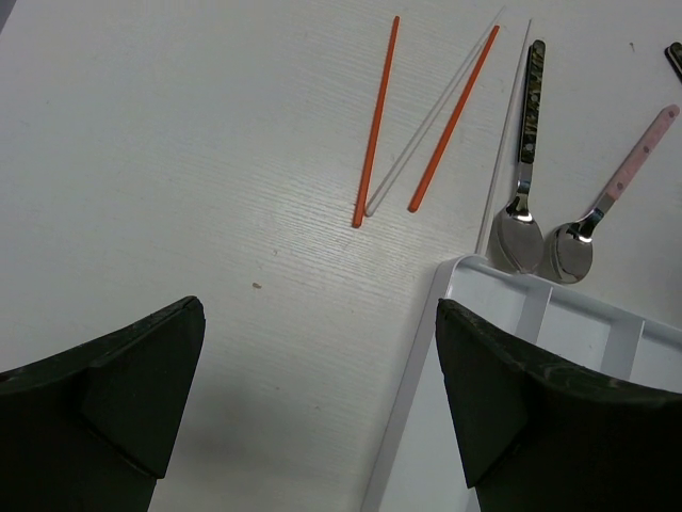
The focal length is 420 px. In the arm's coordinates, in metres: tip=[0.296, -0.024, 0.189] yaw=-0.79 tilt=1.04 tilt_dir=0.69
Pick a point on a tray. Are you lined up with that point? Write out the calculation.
Tray: at (418, 475)
Going straight down, the gripper lands at: (291, 315)
Offset right in the picture ≈ 0.100 m
Offset up in the picture ≈ -0.121 m
Picture right, in the arm's axes = (cos(yaw), sin(yaw)) = (cos(-0.79), sin(-0.79)) = (0.704, -0.710)
Picture up, in the arm's axes = (-sin(yaw), cos(yaw)) = (0.710, 0.704)
Move = offset right · picture right + offset up · picture up = 0.100 · (0.704, -0.710) + (-0.121) · (0.710, 0.704) = (-0.016, -0.156) m
New position = tip + move = (0.296, -0.024) + (-0.016, -0.156) = (0.280, -0.180) m
Distance to move = √((-0.016)² + (-0.156)²) = 0.157 m
Lined up (within 0.02 m)? 0.157 ≥ 0.02, so no
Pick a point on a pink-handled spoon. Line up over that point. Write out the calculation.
Pink-handled spoon: at (571, 239)
Going straight down, the gripper lands at: (291, 315)
Offset right in the picture ≈ 0.226 m
Offset up in the picture ≈ 0.063 m
Picture right, in the arm's axes = (cos(yaw), sin(yaw)) = (cos(-0.79), sin(-0.79)) = (0.704, -0.710)
Picture up, in the arm's axes = (-sin(yaw), cos(yaw)) = (0.710, 0.704)
Move = offset right · picture right + offset up · picture up = 0.226 · (0.704, -0.710) + 0.063 · (0.710, 0.704) = (0.204, -0.116) m
New position = tip + move = (0.296, -0.024) + (0.204, -0.116) = (0.500, -0.140) m
Distance to move = √(0.204² + (-0.116)²) = 0.235 m
Lined up already (within 0.02 m)? 0.235 ≥ 0.02, so no
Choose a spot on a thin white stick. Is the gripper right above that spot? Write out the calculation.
Thin white stick: at (416, 141)
Going straight down, the gripper lands at: (291, 315)
Offset right in the picture ≈ 0.100 m
Offset up in the picture ≈ 0.145 m
Picture right, in the arm's axes = (cos(yaw), sin(yaw)) = (cos(-0.79), sin(-0.79)) = (0.704, -0.710)
Picture up, in the arm's axes = (-sin(yaw), cos(yaw)) = (0.710, 0.704)
Move = offset right · picture right + offset up · picture up = 0.100 · (0.704, -0.710) + 0.145 · (0.710, 0.704) = (0.173, 0.031) m
New position = tip + move = (0.296, -0.024) + (0.173, 0.031) = (0.469, 0.007) m
Distance to move = √(0.173² + 0.031²) = 0.176 m
Lined up (within 0.02 m)? 0.176 ≥ 0.02, so no
